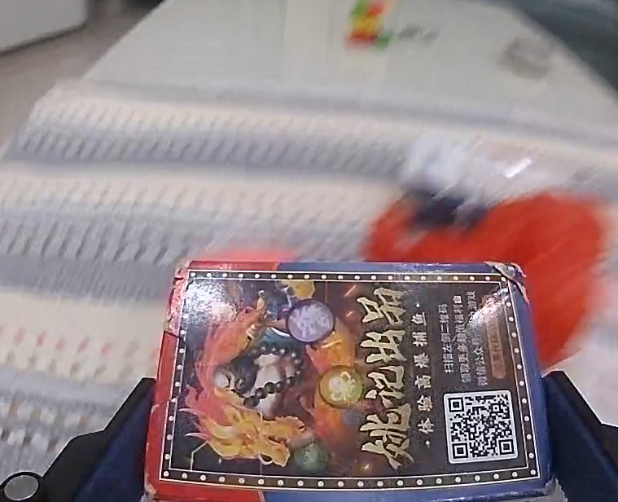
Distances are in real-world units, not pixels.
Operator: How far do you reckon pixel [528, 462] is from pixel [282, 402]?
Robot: 5.2 centimeters
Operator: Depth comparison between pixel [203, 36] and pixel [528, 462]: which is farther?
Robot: pixel [203, 36]
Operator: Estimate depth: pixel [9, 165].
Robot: 33.7 centimeters
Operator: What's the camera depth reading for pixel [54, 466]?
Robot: 7.6 centimeters
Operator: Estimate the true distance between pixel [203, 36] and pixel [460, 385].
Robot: 59.7 centimeters
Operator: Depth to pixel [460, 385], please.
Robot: 9.9 centimeters
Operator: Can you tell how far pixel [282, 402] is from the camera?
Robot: 9.9 centimeters
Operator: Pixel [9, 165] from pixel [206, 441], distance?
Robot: 33.9 centimeters
